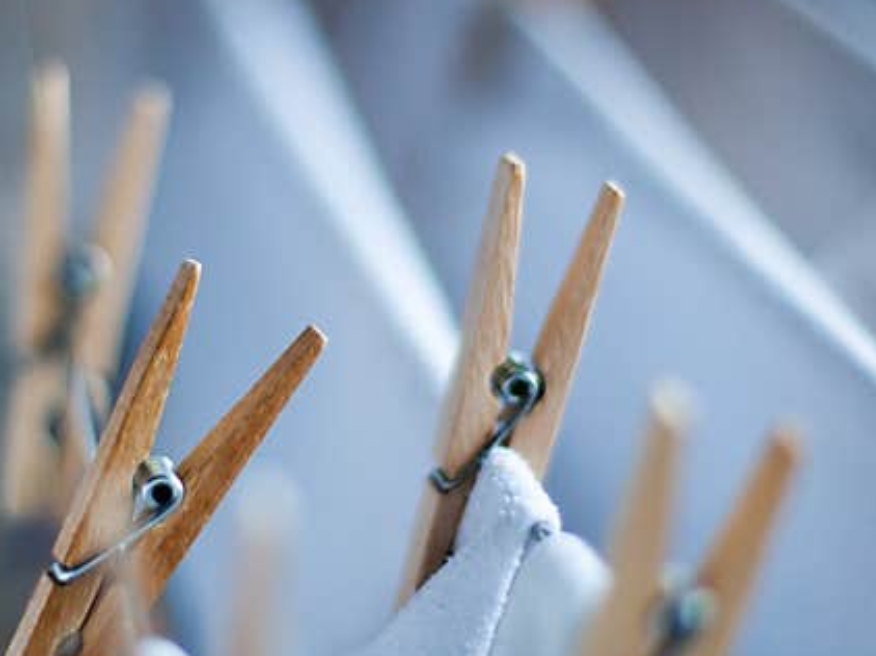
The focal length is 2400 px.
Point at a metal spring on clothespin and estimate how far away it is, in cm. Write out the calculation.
Pixel: (513, 412)
Endpoints: (443, 495), (534, 362)
Size in the image = sqrt((534 - 443)^2 + (495 - 362)^2) = 161 px
Physical size: about 2.2 cm
Distance from the camera = focal length * physical size / size in the image = 2400 * 2.2 / 161 = 32.8 cm
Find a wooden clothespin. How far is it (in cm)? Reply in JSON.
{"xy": [640, 650], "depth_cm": 32.6}
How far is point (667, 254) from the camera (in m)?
0.41
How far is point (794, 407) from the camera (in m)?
0.38
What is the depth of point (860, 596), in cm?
35.9
